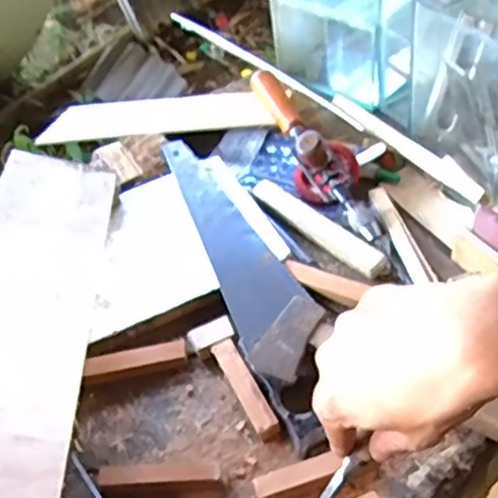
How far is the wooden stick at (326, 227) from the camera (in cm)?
72.7
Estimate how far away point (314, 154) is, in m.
0.733
